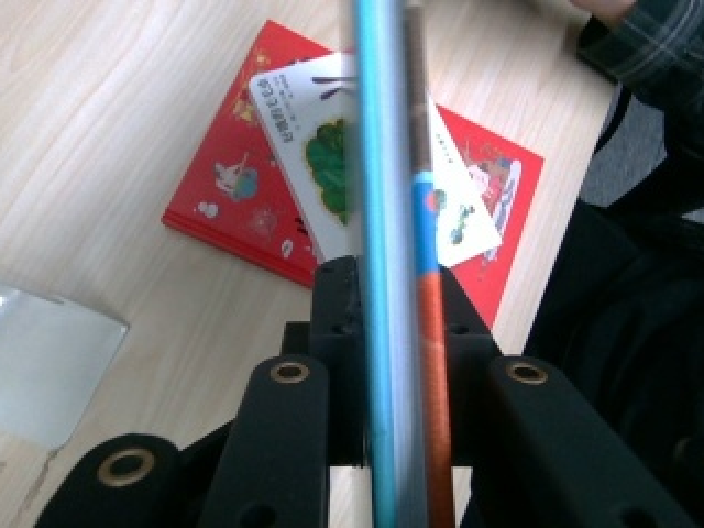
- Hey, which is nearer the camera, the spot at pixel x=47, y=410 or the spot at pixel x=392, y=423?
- The spot at pixel x=392, y=423
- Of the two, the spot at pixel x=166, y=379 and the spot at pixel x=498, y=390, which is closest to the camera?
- The spot at pixel x=498, y=390
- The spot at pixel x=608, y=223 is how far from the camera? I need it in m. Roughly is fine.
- Around 0.52m
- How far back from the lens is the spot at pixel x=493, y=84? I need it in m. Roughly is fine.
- Around 0.41m
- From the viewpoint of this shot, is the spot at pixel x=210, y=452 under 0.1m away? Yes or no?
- Yes
